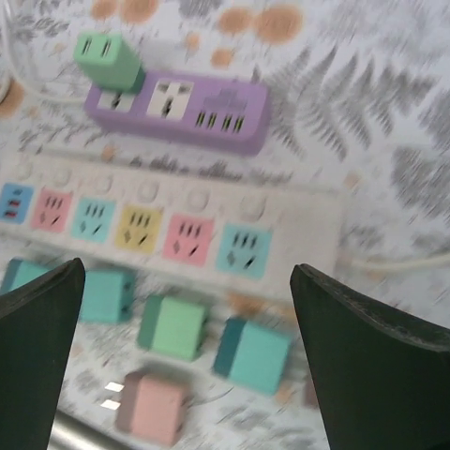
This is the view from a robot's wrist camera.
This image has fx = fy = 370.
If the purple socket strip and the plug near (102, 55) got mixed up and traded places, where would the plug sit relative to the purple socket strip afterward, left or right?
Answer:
right
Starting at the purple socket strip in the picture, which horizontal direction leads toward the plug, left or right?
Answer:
left
